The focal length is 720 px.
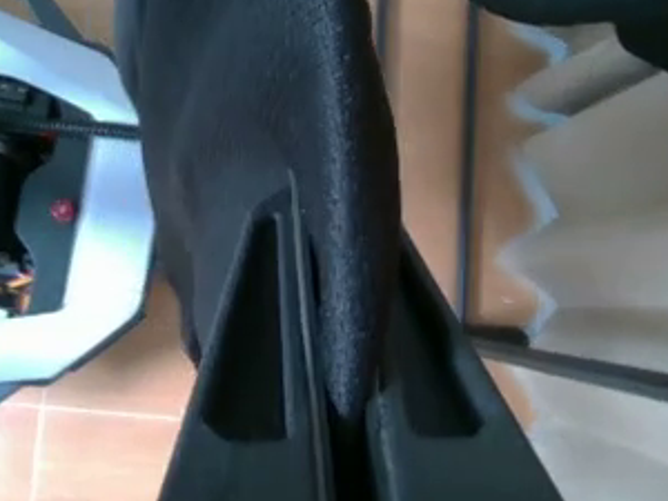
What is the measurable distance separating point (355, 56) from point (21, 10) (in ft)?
3.183

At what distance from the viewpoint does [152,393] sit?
1.159m

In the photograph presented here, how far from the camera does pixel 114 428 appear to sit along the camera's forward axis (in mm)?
1151

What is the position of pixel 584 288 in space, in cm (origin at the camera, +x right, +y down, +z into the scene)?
(38.0, 5.8, 113.8)

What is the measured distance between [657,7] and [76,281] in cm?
70.3

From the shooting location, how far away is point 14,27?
89.3 cm

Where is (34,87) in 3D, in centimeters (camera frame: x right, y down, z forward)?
(-39.2, -21.2, 89.7)

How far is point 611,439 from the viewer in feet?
3.542

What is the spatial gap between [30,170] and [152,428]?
0.480 meters

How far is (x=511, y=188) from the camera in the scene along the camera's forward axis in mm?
1249

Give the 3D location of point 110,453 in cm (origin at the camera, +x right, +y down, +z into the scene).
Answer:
(-37.0, 33.4, 114.9)

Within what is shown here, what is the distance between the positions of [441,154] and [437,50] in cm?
18.1

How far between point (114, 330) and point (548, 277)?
70.2cm

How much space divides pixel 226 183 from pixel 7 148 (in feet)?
2.866

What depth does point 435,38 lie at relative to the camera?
1.240m

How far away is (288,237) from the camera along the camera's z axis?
11.7cm

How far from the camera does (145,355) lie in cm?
115.6

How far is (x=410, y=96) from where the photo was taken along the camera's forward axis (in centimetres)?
122.9
